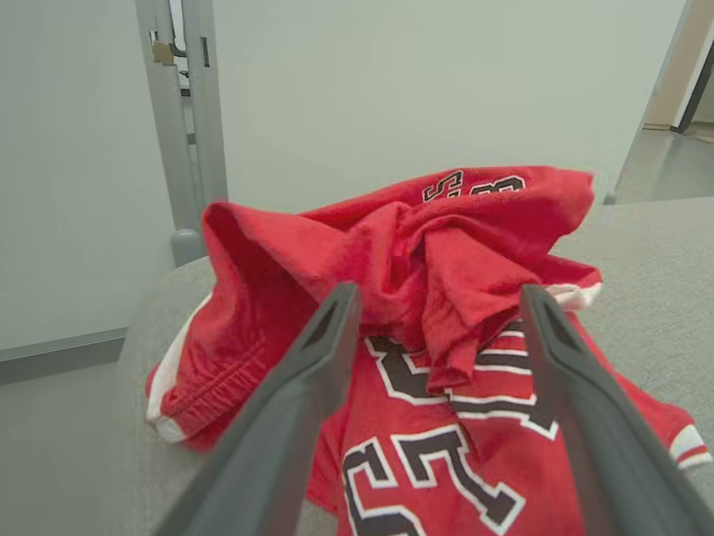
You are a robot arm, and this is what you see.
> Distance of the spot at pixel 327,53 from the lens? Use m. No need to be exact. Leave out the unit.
0.58
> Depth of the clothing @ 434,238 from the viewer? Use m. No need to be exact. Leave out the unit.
0.17
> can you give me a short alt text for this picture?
a robot gripper reaching toward a crumpled red jersey with black and white lettering.
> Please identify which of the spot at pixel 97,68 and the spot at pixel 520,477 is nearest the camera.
spot at pixel 520,477
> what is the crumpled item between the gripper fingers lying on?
a grey speckled surface
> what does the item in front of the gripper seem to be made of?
soft fabric
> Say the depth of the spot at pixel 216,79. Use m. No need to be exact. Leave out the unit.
0.56
